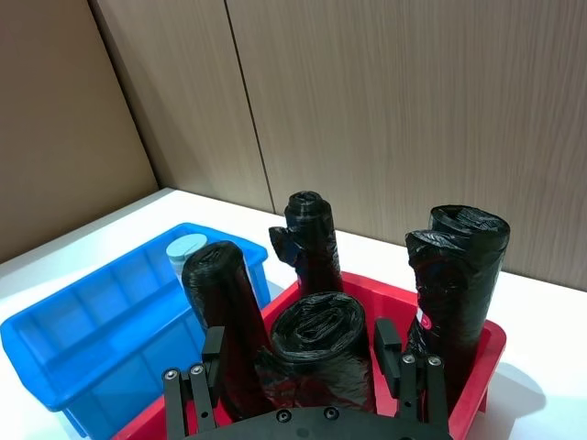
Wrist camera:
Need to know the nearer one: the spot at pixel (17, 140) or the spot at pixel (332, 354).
The spot at pixel (332, 354).
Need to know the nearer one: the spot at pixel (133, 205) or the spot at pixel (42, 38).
The spot at pixel (42, 38).
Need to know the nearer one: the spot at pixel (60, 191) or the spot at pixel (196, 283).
The spot at pixel (196, 283).
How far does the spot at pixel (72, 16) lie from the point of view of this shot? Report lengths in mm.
It's 712 mm away.
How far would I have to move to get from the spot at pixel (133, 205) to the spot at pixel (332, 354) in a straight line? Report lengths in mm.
Approximately 790 mm.
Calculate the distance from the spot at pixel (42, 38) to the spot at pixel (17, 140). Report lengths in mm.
The distance is about 201 mm.
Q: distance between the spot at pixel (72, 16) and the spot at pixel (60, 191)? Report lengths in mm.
Approximately 352 mm.
